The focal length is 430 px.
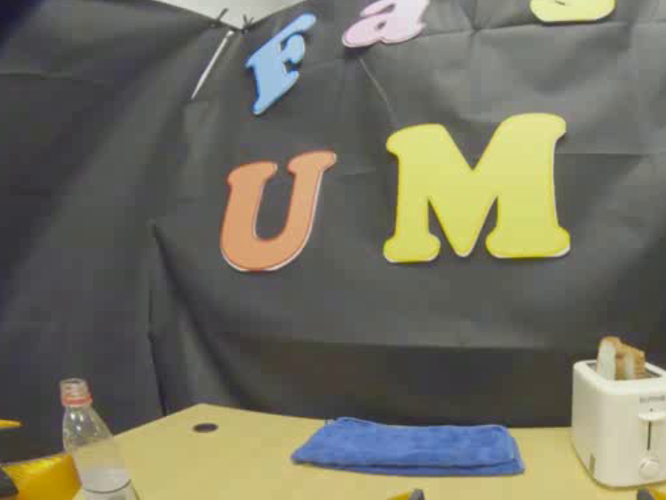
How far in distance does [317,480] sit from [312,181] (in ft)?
2.136

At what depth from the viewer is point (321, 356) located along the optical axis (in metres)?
0.832

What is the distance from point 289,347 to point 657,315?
69.7cm

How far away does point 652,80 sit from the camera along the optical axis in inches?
21.91

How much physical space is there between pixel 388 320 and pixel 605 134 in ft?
1.722

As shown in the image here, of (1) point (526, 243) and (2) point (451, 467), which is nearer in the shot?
(2) point (451, 467)

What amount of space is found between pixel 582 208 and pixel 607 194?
48 mm

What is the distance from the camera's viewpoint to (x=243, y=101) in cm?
114.7

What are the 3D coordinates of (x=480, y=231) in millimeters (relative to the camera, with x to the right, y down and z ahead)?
(244, -38, 697)

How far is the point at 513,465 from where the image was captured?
1.558ft

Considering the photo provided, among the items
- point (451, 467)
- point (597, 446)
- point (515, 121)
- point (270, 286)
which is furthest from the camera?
point (270, 286)

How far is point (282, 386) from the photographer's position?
2.933 feet

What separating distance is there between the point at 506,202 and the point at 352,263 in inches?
12.33

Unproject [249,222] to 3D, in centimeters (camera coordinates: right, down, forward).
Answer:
(-19.9, -7.8, 100.7)

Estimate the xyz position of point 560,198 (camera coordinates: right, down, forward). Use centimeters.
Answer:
(35.4, -10.6, 62.6)

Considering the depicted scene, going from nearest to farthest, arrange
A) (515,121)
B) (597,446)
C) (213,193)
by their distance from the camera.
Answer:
(597,446) < (515,121) < (213,193)

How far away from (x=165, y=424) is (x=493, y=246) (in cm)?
82.7

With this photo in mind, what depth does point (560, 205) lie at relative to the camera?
0.624 m

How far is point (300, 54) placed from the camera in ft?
3.536

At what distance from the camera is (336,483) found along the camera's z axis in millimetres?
524

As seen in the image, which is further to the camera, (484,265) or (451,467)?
(484,265)

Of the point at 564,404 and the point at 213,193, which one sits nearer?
the point at 564,404

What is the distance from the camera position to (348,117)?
930 millimetres
